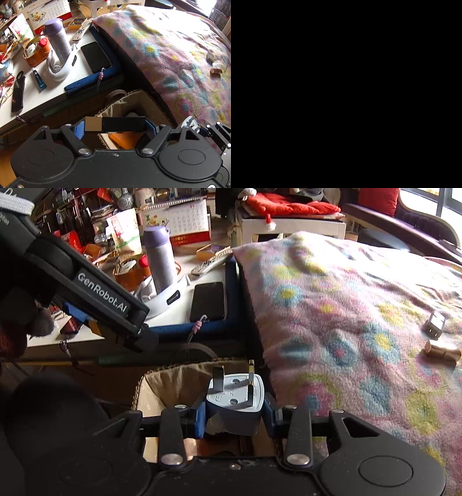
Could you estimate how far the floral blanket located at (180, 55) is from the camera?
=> 285 millimeters.
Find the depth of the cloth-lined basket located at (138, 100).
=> 336 millimeters.
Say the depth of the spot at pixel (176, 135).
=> 85 millimeters.
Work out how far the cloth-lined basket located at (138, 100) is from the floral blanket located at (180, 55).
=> 202 millimeters.
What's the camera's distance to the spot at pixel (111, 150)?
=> 61 millimeters.
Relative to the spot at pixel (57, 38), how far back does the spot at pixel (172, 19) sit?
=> 183 millimeters.
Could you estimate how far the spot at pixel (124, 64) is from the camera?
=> 392 millimeters.
